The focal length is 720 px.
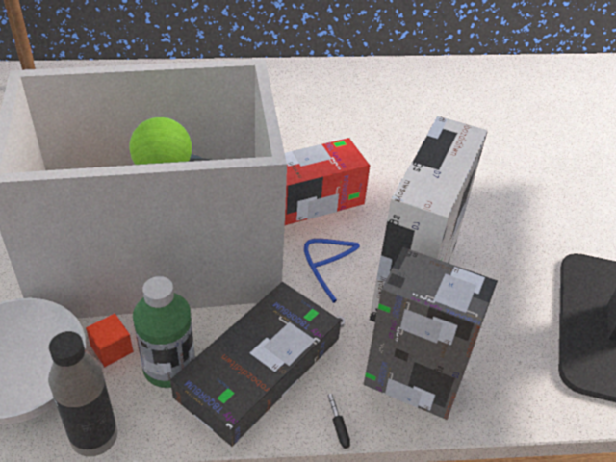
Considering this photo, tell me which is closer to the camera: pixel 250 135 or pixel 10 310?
pixel 10 310

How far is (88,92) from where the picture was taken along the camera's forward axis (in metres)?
0.86

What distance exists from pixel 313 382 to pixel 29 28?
79.8 cm

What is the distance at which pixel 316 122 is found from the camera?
115.9cm

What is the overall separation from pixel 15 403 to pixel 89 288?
0.15 metres

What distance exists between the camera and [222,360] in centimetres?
78.4

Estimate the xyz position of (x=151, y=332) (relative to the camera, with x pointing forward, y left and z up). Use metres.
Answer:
(0.731, 0.159, -0.103)

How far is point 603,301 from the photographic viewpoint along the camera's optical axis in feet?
2.99

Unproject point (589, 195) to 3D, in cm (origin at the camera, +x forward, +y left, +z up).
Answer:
(106.6, -40.8, 5.1)

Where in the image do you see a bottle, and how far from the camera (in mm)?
(163, 331), 731 mm

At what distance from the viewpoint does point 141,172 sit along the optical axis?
0.72 metres

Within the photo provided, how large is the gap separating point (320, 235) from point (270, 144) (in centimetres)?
24.6

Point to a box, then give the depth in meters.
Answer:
[255, 362], 0.785 meters

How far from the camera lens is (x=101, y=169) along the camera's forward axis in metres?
0.72

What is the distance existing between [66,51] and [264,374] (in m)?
0.76

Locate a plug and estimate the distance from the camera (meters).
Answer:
[339, 424], 0.766 meters

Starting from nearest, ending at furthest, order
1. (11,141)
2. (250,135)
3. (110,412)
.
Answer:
(110,412) < (11,141) < (250,135)

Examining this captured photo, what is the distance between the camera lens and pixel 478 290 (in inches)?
27.68

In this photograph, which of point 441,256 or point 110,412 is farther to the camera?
point 441,256

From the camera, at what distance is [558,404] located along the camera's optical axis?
0.81 metres
